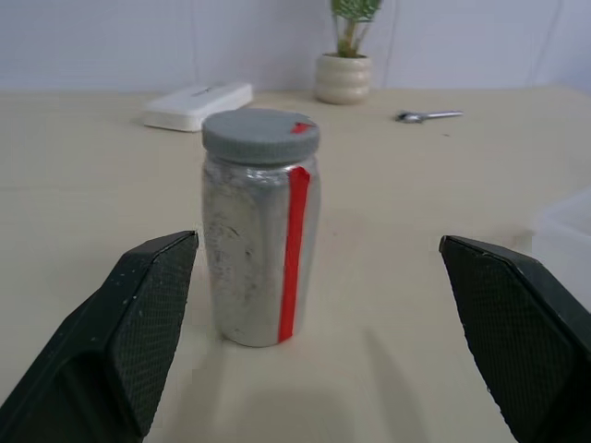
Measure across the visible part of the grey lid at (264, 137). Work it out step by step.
Actual size ≈ 4.6 cm
Edge pixels: (202, 137), (319, 137)
Size in pixels = 319 − 202 = 117 px
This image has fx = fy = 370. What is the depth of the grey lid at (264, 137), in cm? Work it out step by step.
Depth = focal length × actual size ÷ size in pixels = 370 × 4.6 ÷ 117 = 14.5 cm
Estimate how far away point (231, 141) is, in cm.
13.7
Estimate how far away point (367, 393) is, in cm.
16.8
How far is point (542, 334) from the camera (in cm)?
6.3
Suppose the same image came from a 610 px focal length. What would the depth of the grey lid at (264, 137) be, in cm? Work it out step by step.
Depth = focal length × actual size ÷ size in pixels = 610 × 4.6 ÷ 117 = 24.0 cm
